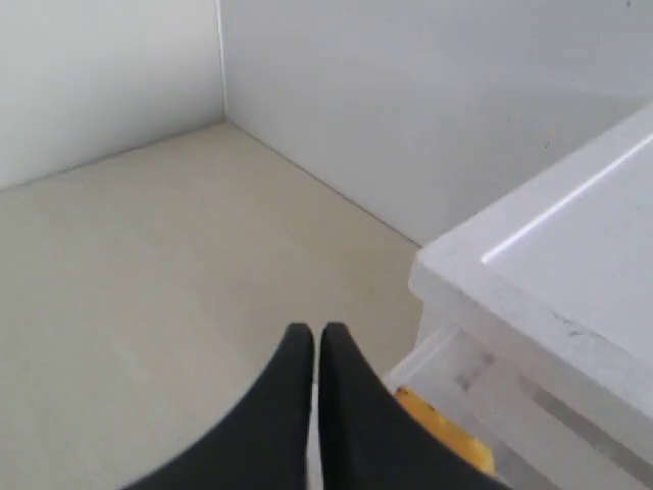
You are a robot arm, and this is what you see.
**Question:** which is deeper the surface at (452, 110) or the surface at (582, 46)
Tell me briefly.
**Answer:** Farther: the surface at (452, 110)

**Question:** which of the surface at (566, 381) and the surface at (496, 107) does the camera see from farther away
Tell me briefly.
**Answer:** The surface at (496, 107).

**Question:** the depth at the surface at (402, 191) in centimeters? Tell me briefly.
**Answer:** That's 56.6 cm.

